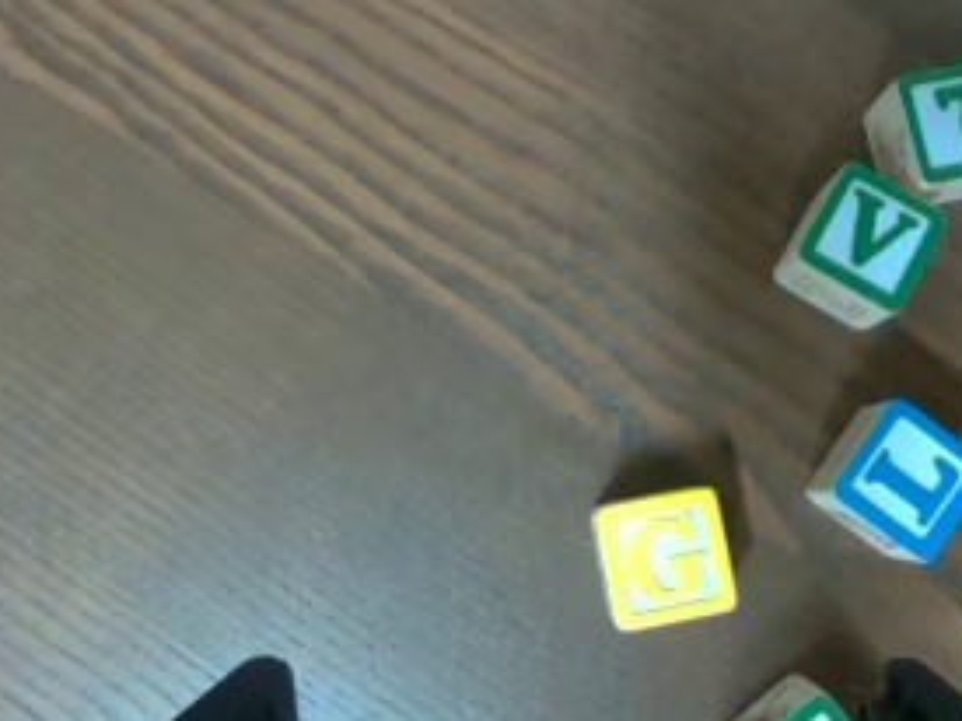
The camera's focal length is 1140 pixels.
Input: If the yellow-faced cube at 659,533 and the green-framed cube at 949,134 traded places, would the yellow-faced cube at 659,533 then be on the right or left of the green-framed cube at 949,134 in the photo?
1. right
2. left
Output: 1
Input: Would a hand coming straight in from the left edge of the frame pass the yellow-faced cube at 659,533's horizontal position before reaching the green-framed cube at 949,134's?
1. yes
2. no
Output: 1
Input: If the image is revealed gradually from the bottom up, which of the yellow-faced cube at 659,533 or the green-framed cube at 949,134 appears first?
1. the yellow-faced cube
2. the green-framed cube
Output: 1
